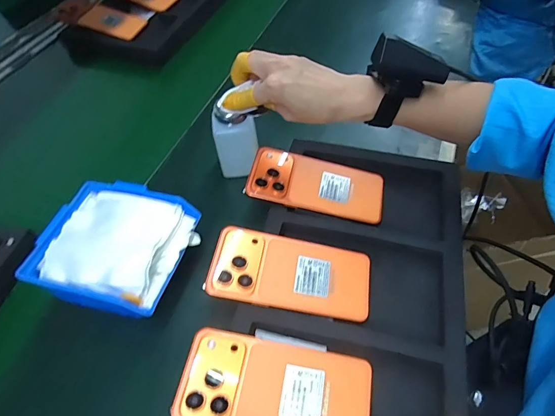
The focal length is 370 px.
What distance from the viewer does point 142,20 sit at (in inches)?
29.85

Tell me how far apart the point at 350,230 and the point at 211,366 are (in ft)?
0.649

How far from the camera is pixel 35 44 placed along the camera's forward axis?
743 millimetres

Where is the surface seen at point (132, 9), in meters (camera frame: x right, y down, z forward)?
(-0.292, -0.403, 0.781)

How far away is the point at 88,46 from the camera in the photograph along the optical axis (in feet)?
2.359

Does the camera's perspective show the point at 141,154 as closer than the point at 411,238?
No

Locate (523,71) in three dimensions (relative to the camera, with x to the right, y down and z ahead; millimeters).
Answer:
(691, -386, 982)

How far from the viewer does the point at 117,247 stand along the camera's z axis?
38.3 cm

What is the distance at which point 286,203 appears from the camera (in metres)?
0.430

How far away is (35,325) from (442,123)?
18.28 inches

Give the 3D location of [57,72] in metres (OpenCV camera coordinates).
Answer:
(-0.416, -0.259, 0.746)

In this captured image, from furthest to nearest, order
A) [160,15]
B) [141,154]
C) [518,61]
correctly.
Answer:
[518,61] > [141,154] > [160,15]

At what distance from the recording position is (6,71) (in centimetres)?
70.6

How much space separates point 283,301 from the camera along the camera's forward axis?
36.6 cm

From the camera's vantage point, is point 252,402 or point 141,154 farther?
point 141,154

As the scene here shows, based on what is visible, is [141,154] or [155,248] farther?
[141,154]

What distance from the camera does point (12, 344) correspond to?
0.393m

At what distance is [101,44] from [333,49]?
1.869 feet

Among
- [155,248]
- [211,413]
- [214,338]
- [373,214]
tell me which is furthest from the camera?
[373,214]

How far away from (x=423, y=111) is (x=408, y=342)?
0.228 meters

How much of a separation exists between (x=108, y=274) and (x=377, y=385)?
274 mm

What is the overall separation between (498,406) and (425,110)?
290 mm

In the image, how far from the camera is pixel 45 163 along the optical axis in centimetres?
79.9
